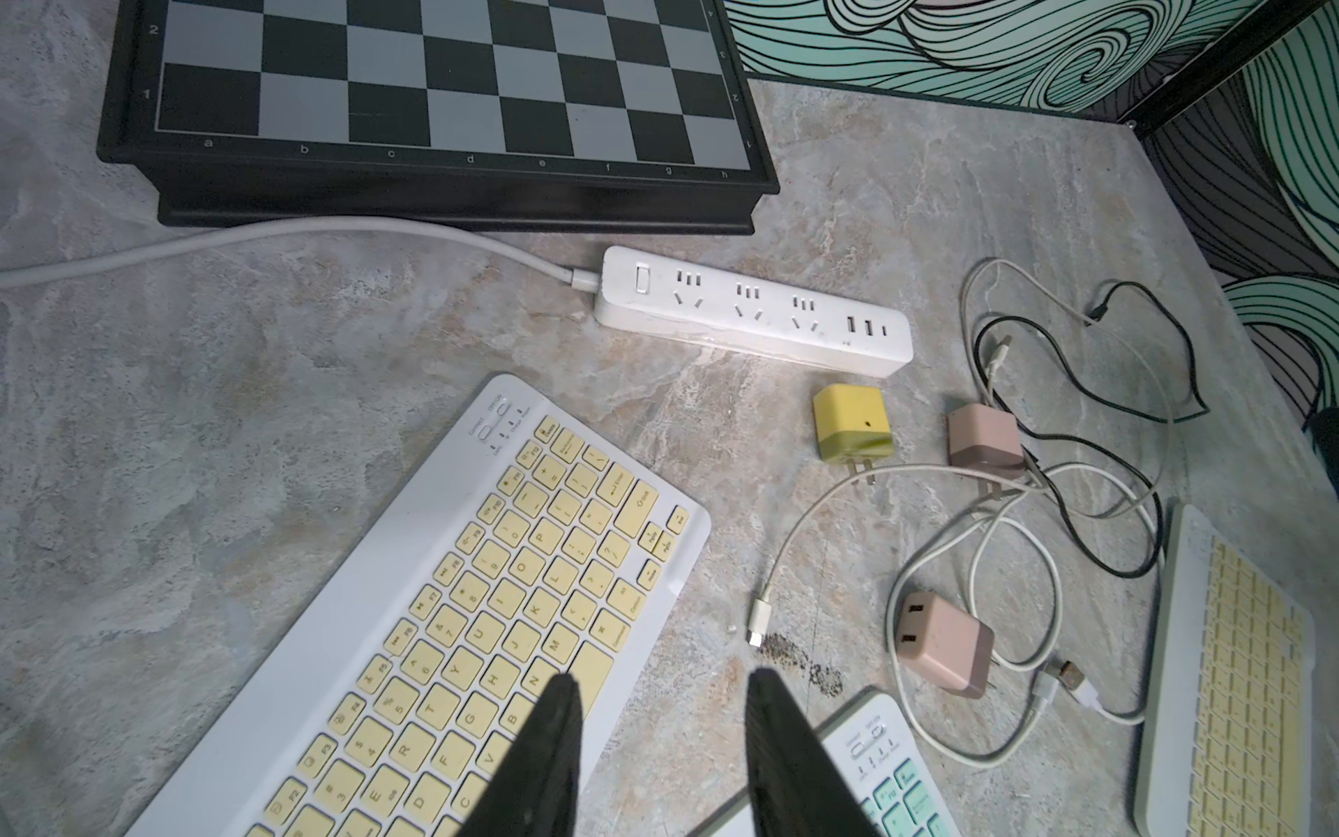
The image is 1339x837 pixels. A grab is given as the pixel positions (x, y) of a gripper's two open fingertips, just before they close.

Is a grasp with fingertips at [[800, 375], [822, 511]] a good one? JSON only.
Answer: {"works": false, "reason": "slips"}

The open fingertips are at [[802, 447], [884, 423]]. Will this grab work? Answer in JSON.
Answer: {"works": true}

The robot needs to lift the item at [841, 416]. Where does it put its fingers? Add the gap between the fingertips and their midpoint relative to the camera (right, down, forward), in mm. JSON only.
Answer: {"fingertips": [[849, 377], [875, 508]], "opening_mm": 88, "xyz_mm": [139, 10, 324]}

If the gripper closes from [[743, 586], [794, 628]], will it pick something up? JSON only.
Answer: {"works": false, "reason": "slips"}

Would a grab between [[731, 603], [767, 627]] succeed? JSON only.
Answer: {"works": false, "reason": "slips"}

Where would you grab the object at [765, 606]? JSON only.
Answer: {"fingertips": [[766, 532], [800, 558]]}

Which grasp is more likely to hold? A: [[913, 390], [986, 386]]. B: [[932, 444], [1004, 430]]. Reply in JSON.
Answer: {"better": "B", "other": "misses"}

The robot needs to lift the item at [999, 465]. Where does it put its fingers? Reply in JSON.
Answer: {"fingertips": [[959, 503], [969, 398]]}

